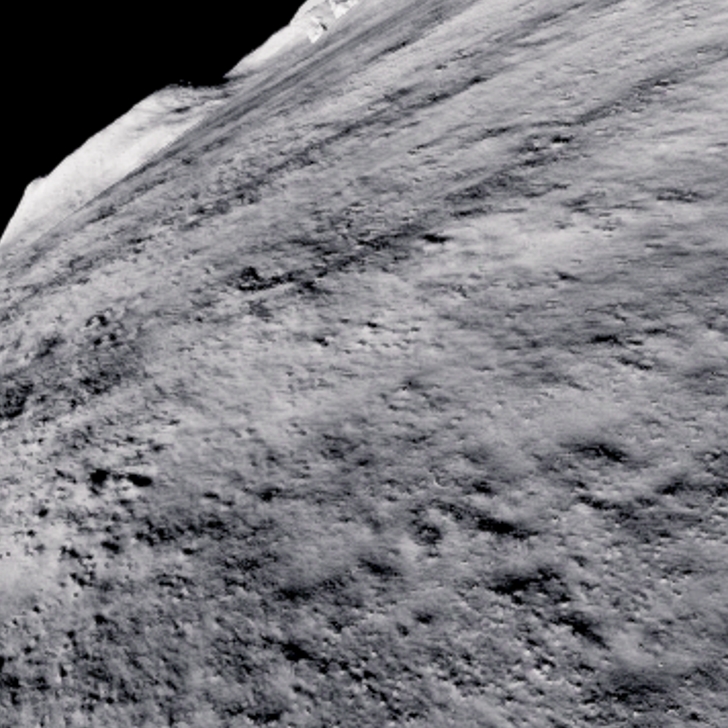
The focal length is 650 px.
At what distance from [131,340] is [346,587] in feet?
61.9

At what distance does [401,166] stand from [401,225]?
5.99 meters

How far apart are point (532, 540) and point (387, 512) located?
2.91 metres

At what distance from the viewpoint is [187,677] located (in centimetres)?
1116

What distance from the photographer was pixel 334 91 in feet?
164

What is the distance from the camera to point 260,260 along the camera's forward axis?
87.7ft

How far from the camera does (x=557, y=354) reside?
13.5 meters

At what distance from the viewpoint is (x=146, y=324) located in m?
27.7

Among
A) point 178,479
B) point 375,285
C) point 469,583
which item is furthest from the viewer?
point 375,285

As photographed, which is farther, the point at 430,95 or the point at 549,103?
the point at 430,95

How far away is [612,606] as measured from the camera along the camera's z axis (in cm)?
881

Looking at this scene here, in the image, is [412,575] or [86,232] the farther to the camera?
[86,232]

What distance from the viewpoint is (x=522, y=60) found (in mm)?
30326

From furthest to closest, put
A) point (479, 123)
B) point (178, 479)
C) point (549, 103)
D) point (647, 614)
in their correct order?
point (479, 123) → point (549, 103) → point (178, 479) → point (647, 614)

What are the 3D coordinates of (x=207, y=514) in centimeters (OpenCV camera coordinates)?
(-351, 336, 1464)

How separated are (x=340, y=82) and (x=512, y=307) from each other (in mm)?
42177

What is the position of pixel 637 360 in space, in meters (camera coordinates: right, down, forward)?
(5.14, -0.06, 12.31)

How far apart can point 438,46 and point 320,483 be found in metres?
36.6

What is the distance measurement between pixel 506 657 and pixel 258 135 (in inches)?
1971

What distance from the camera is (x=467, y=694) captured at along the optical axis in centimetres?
874

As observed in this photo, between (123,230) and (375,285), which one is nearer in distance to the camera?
(375,285)

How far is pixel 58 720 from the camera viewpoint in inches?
465

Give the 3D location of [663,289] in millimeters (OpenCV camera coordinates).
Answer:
(6220, -1555, 13591)
